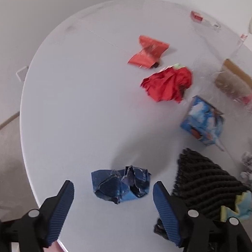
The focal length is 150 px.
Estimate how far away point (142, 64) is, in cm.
20.4
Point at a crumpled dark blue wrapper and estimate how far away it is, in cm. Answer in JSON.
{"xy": [123, 182], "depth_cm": 12.6}
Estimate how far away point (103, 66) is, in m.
0.215
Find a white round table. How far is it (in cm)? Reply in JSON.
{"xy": [79, 100], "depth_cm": 19.0}
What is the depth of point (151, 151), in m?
0.168
